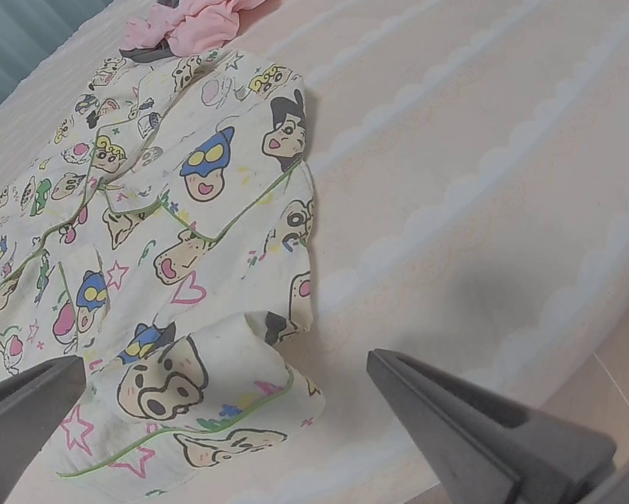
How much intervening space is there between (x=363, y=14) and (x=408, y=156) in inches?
7.31

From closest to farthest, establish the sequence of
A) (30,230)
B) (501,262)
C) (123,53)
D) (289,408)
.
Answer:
(289,408) < (501,262) < (30,230) < (123,53)

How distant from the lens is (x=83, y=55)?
0.519 meters

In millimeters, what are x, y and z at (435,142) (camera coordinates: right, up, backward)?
(77, 64, -186)

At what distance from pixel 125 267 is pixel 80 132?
261mm

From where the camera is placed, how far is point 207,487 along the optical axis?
132mm

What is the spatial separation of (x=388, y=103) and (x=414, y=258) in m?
0.112

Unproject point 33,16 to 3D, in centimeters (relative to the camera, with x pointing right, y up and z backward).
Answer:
(-114.7, 101.4, -71.7)

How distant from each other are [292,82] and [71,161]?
298 millimetres

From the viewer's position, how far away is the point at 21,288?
0.217 m

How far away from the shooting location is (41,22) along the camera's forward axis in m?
0.758

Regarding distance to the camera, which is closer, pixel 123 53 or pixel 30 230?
pixel 30 230

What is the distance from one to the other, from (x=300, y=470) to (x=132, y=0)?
106.2 centimetres

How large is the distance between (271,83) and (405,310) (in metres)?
0.191

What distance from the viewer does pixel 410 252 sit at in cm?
16.6

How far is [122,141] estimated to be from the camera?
26.0 cm

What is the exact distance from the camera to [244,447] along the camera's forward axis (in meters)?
0.134

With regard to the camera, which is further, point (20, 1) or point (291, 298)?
point (20, 1)

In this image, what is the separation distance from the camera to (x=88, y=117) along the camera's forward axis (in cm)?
31.0

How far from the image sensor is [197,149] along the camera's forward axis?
0.199 meters

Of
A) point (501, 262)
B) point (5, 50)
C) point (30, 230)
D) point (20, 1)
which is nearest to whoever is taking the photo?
point (501, 262)

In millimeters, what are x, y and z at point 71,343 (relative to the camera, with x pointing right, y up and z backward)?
(-178, -78, -186)

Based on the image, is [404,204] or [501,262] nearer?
[501,262]
